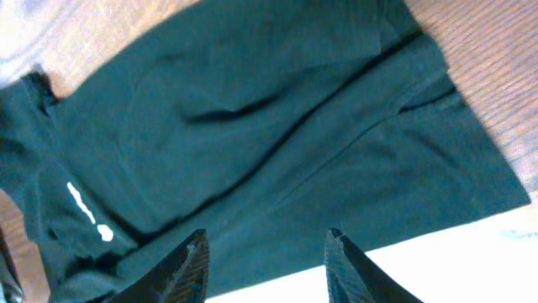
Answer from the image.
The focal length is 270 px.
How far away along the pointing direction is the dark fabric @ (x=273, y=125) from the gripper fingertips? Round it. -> approx. 17 cm
